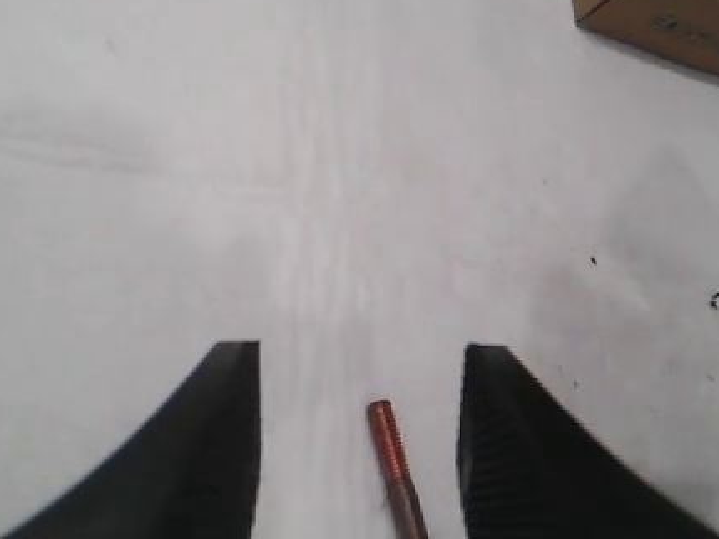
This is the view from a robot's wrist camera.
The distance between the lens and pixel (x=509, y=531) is 96 mm.
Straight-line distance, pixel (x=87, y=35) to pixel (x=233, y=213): 82 mm.
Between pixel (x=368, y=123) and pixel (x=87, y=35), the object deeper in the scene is pixel (x=368, y=123).
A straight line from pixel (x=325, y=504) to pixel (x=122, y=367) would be 80 mm long.
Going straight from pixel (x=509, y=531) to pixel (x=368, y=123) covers 259 mm.
